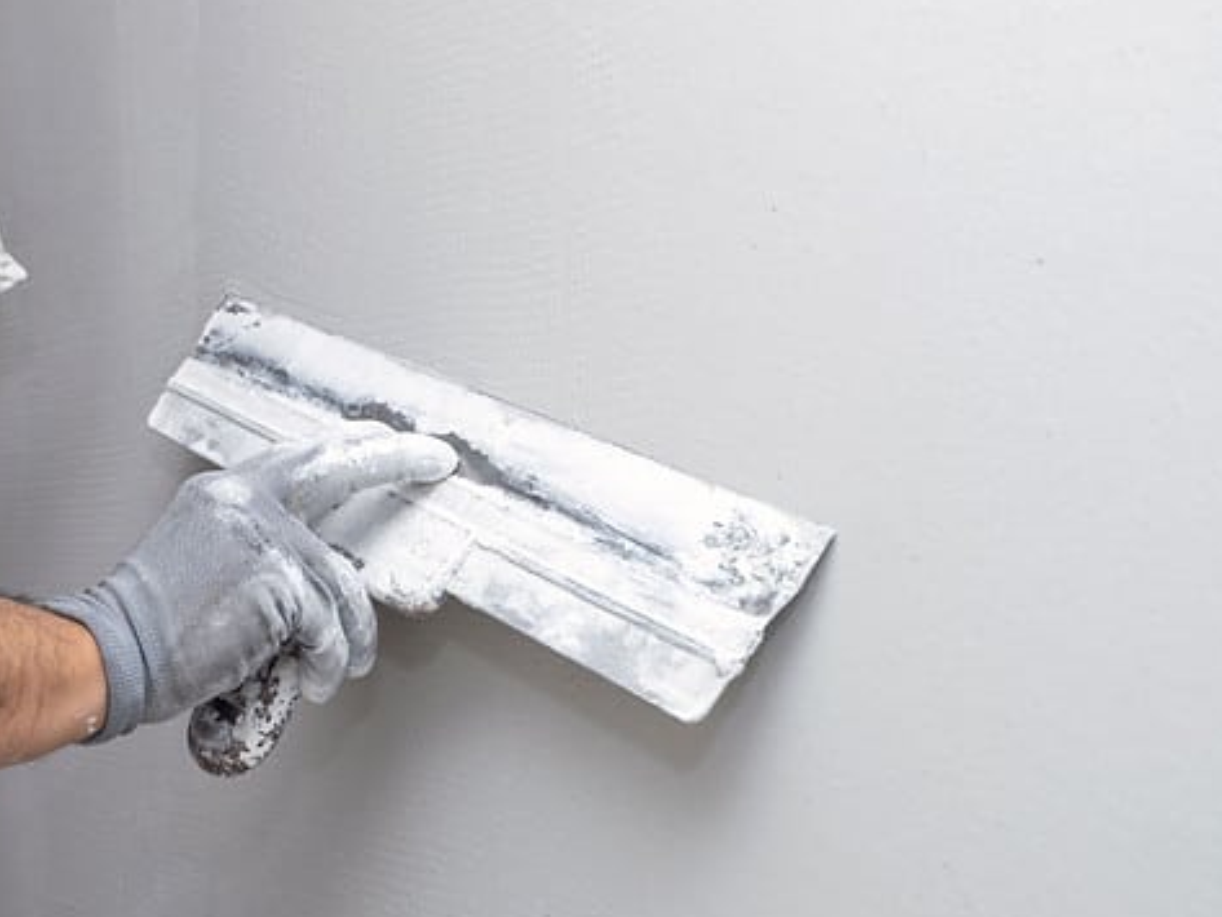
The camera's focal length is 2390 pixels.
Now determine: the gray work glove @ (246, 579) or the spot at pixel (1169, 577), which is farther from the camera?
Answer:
the gray work glove @ (246, 579)
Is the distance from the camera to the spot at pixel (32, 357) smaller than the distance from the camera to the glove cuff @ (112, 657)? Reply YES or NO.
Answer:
NO
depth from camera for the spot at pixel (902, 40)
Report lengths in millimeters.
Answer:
~893 mm
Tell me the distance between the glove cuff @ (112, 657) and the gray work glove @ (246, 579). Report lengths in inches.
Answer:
~2.5 in
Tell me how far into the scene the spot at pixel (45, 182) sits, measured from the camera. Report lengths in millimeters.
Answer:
~1309 mm
